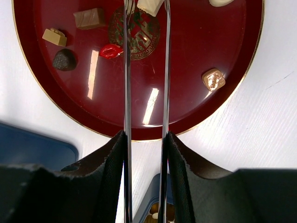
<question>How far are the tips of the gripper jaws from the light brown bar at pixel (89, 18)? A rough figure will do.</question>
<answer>0.17 m.</answer>
